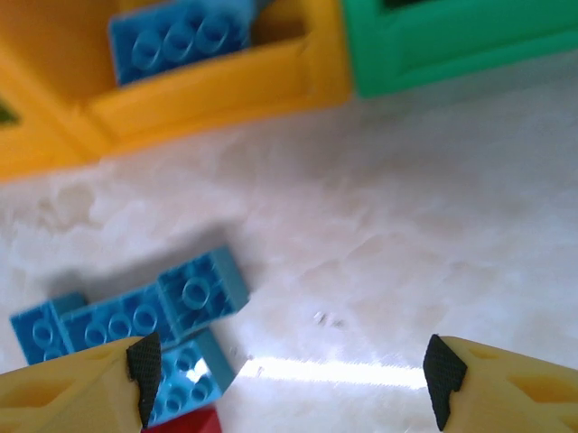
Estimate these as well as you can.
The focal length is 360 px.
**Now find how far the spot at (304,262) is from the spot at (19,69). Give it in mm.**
138 millimetres.

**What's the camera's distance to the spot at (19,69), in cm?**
12.4 centimetres.

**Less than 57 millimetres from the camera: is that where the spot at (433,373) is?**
No.

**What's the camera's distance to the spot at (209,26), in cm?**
15.2 centimetres.

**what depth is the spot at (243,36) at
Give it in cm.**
14.8 centimetres.

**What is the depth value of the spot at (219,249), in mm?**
175 millimetres.

